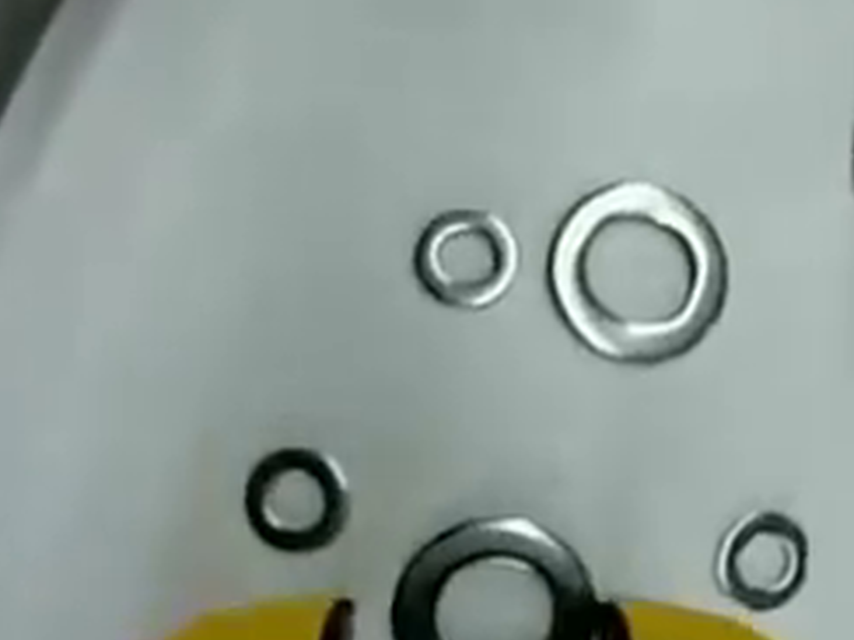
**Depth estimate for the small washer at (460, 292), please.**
Around 140 mm

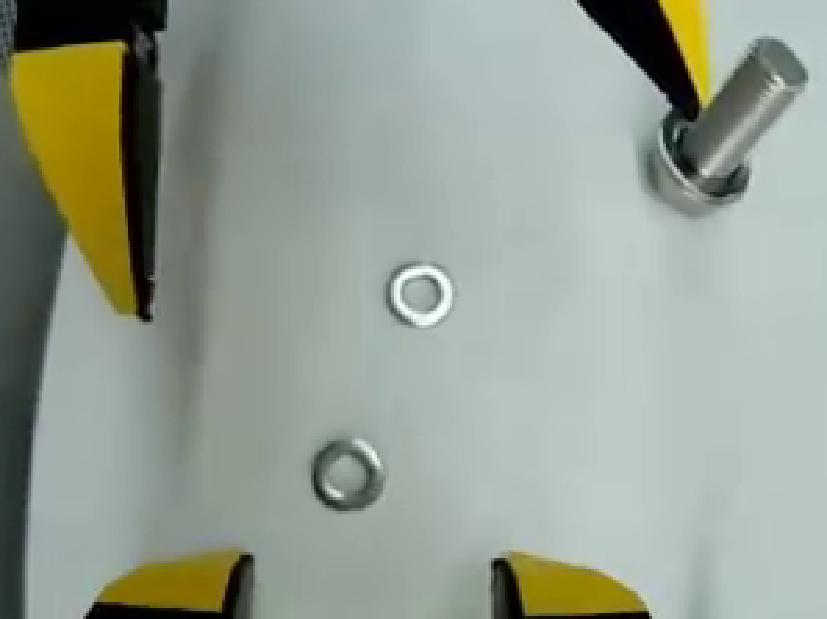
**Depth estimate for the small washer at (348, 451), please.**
Around 157 mm

